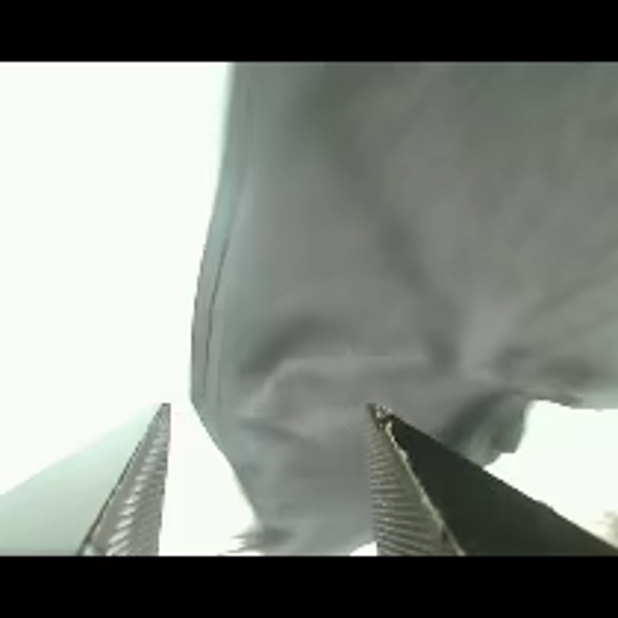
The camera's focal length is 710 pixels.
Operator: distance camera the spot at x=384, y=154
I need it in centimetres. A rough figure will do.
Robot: 22 cm
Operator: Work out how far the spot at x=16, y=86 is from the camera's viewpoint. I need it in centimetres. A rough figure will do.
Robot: 16 cm
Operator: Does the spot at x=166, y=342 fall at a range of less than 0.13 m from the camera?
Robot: no
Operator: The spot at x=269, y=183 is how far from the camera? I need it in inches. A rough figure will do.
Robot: 8 in
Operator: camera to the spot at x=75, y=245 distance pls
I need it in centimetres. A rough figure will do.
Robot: 20 cm
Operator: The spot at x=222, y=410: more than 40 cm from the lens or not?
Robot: no
